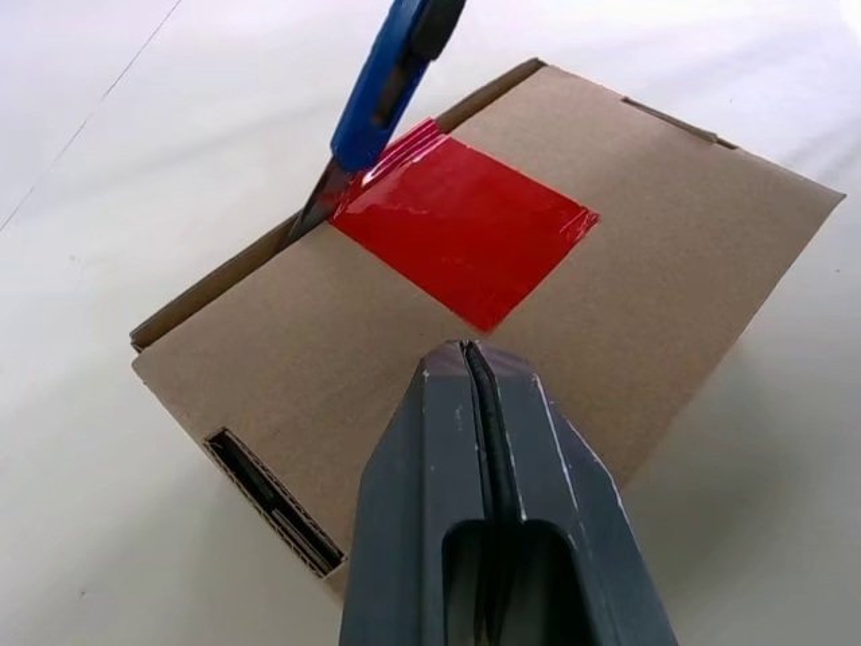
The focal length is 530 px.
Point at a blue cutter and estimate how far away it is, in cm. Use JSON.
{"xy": [417, 30], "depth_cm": 10.8}
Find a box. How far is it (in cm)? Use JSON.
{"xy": [283, 360], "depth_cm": 10.8}
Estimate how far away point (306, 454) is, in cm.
9.6
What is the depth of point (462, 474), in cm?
6.0
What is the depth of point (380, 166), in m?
0.141
